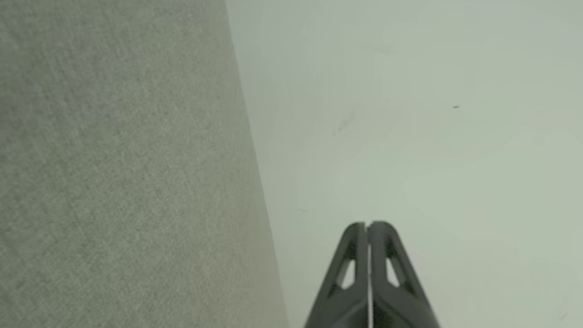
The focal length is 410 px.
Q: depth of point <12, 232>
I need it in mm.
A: 147
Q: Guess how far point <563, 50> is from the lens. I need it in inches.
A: 20.6
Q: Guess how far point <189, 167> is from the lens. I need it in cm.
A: 26.2
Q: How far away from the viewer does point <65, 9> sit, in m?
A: 0.178
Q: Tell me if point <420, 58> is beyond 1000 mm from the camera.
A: No
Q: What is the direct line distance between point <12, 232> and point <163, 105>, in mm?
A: 111
